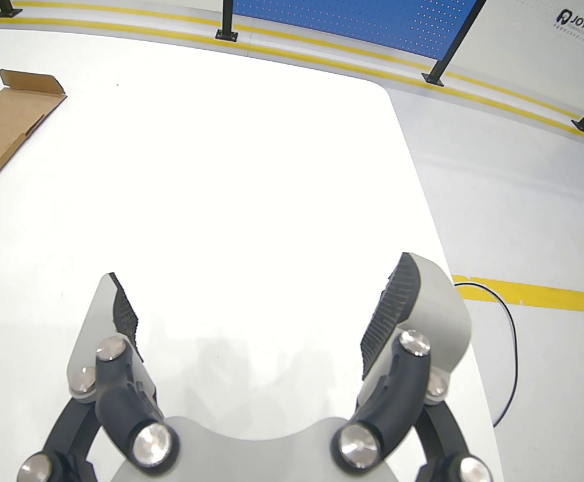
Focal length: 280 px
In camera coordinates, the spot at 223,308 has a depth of 207mm.
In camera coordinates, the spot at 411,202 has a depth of 317mm.
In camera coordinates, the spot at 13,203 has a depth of 216mm.
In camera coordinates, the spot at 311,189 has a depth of 296mm.
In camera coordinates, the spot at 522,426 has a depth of 1011mm.
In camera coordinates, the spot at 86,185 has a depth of 243mm.
